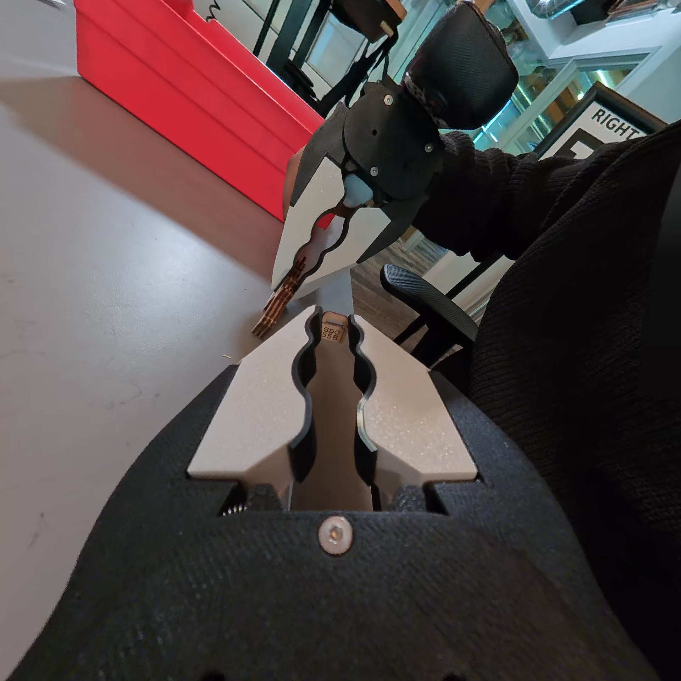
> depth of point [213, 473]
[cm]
Approximately 6.4 cm
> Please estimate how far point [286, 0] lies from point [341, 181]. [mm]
Approximately 5650 mm
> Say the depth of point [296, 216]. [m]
Approximately 0.205 m
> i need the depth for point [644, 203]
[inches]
Approximately 8.5 in
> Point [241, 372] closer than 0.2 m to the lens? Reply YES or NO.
YES
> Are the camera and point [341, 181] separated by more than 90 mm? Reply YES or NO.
YES
